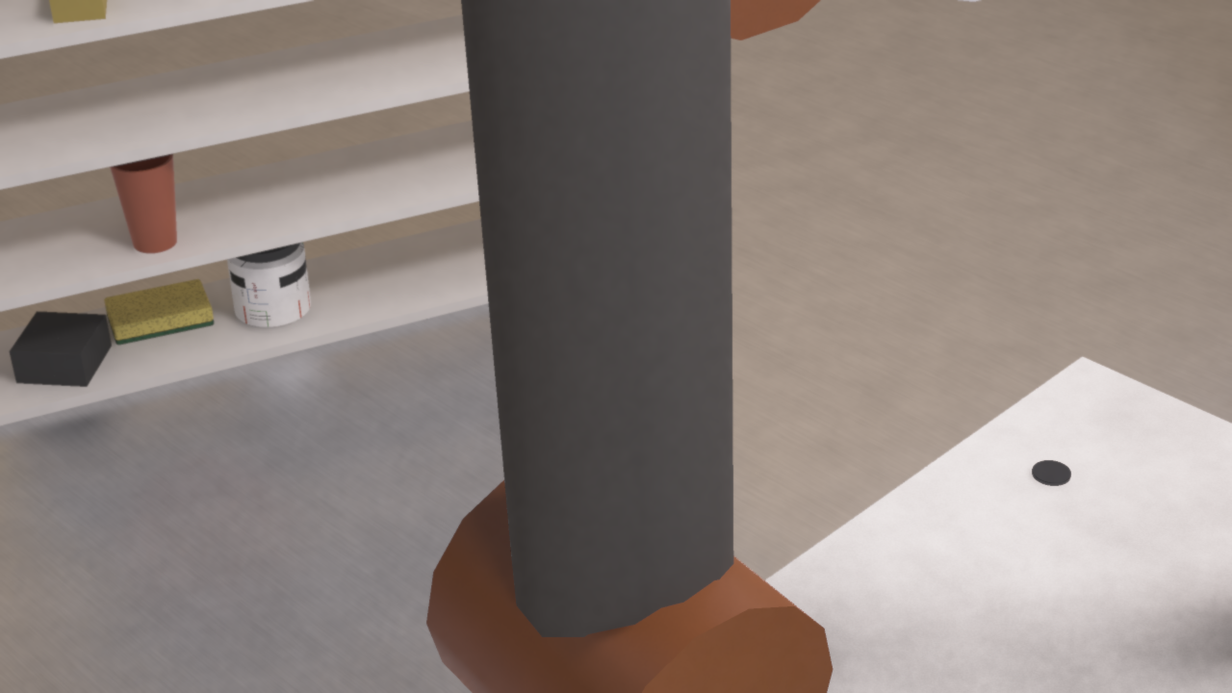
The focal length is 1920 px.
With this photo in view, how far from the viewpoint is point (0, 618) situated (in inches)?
72.10

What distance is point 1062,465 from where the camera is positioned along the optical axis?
90.9 centimetres

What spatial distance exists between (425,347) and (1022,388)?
2.224ft

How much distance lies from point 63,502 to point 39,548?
0.074 meters

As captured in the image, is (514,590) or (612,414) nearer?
(612,414)

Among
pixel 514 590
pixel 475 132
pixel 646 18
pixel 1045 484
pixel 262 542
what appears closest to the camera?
pixel 646 18

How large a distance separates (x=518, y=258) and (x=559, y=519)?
0.253ft

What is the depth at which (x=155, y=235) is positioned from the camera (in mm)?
2088

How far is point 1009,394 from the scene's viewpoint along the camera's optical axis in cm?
211.8

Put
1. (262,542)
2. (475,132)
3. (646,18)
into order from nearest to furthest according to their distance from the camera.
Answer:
(646,18) → (475,132) → (262,542)

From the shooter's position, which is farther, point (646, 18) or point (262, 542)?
point (262, 542)

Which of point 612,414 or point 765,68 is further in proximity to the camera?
point 765,68

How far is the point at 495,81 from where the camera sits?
1.410 feet

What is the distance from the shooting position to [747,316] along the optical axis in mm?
2262

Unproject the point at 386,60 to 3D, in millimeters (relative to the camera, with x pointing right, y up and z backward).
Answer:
(-261, 326, -2181)

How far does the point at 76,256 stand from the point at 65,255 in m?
0.012

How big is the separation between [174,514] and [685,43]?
64.00 inches

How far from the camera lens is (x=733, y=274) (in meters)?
2.341

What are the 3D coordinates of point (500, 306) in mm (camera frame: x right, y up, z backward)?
(-28, 10, -470)

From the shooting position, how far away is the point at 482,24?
0.425 m

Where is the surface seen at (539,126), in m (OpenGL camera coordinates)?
(-0.017, 0.049, -0.429)

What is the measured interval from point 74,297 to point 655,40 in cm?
201.5

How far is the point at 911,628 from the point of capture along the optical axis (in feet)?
2.682
